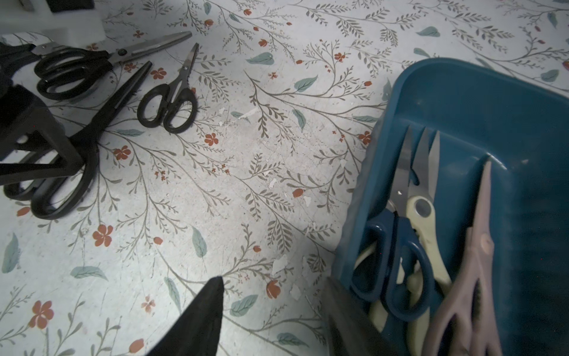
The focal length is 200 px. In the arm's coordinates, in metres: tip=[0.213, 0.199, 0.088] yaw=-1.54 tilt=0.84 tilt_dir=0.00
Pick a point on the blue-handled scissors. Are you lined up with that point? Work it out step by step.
Blue-handled scissors: at (390, 225)
Where the gripper would land if lowered straight down: (274, 275)
Error right in the picture ≈ 0.092 m
Error up in the picture ≈ 0.036 m
Picture right, in the arm's axes = (cos(yaw), sin(yaw)) = (cos(-1.54), sin(-1.54)) = (0.031, -1.000)
Picture up, in the arm's axes = (-sin(yaw), cos(yaw)) = (1.000, 0.031)
Move = error right · picture right + error up · picture up = 0.092 · (0.031, -1.000) + 0.036 · (1.000, 0.031) = (0.039, -0.091) m
New position = tip + move = (0.213, 0.199) + (0.039, -0.091) = (0.252, 0.108) m
Length of the move = √(0.039² + (-0.091)²) = 0.099 m
Lined up (within 0.02 m)? 0.099 ≥ 0.02, so no
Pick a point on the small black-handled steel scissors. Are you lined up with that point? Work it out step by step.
Small black-handled steel scissors: at (169, 108)
Where the gripper would land if lowered straight down: (274, 275)
Error right in the picture ≈ -0.113 m
Error up in the picture ≈ 0.152 m
Picture right, in the arm's axes = (cos(yaw), sin(yaw)) = (cos(-1.54), sin(-1.54)) = (0.031, -1.000)
Picture up, in the arm's axes = (-sin(yaw), cos(yaw)) = (1.000, 0.031)
Move = error right · picture right + error up · picture up = -0.113 · (0.031, -1.000) + 0.152 · (1.000, 0.031) = (0.148, 0.118) m
New position = tip + move = (0.213, 0.199) + (0.148, 0.118) = (0.361, 0.317) m
Length of the move = √(0.148² + 0.118²) = 0.189 m
Lined up (within 0.02 m)? 0.189 ≥ 0.02, so no
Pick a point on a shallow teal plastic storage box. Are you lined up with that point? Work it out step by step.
Shallow teal plastic storage box: at (495, 115)
Where the gripper would land if lowered straight down: (274, 275)
Error right in the picture ≈ 0.192 m
Error up in the picture ≈ 0.121 m
Picture right, in the arm's axes = (cos(yaw), sin(yaw)) = (cos(-1.54), sin(-1.54)) = (0.031, -1.000)
Picture up, in the arm's axes = (-sin(yaw), cos(yaw)) = (1.000, 0.031)
Move = error right · picture right + error up · picture up = 0.192 · (0.031, -1.000) + 0.121 · (1.000, 0.031) = (0.127, -0.188) m
New position = tip + move = (0.213, 0.199) + (0.127, -0.188) = (0.340, 0.011) m
Length of the move = √(0.127² + (-0.188)²) = 0.227 m
Lined up (within 0.02 m)? 0.227 ≥ 0.02, so no
